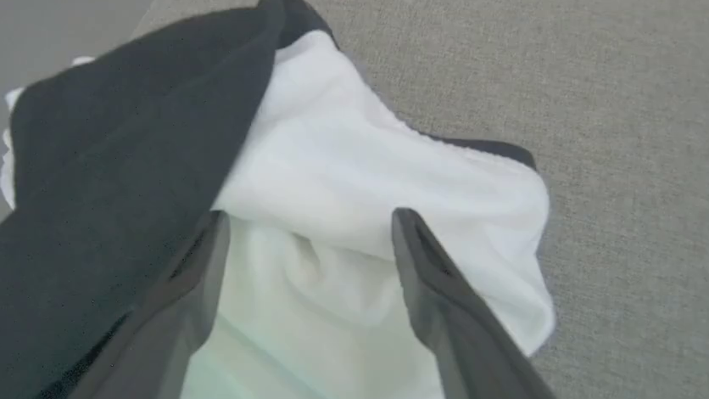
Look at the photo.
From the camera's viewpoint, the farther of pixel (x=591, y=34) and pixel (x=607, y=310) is pixel (x=591, y=34).
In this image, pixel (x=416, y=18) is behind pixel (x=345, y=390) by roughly 0.115 m.
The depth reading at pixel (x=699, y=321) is 0.166 m.
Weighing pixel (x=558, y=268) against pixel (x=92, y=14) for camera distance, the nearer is pixel (x=558, y=268).
